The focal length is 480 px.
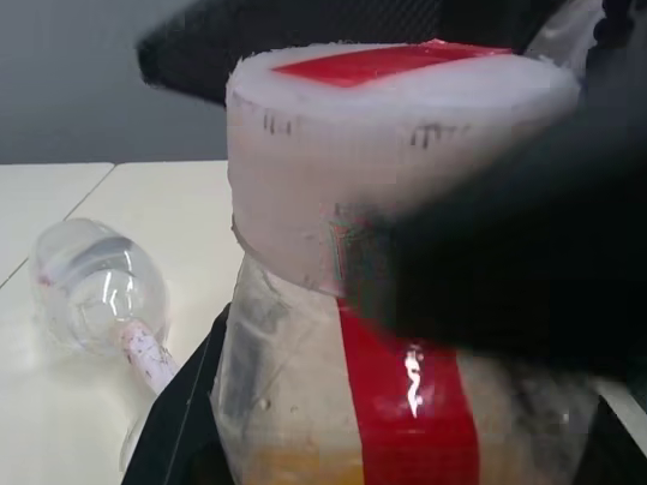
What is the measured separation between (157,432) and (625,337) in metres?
0.069

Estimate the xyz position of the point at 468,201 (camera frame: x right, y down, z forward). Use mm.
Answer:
(21, -6, 68)

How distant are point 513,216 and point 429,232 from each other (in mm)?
12

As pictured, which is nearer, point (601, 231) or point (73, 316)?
point (601, 231)

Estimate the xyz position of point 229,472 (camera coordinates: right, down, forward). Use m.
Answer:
(-0.012, 0.030, 0.061)

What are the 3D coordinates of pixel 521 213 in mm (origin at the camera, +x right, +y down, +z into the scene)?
(28, -4, 67)

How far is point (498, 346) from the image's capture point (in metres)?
0.073

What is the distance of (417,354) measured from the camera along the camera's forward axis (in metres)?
0.071

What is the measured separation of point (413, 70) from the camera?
77 mm

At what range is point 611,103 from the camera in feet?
0.216

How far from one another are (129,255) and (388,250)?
0.234 m

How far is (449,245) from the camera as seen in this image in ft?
0.227

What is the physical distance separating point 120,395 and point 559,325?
243 millimetres

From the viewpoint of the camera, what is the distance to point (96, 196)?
48.6 centimetres

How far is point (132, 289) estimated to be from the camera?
262mm

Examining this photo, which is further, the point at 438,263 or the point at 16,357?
the point at 16,357

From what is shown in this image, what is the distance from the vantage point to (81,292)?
25.4 cm

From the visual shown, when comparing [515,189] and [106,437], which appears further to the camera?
[106,437]

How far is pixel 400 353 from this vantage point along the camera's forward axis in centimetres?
7.1

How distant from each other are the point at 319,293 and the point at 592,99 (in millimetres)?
49
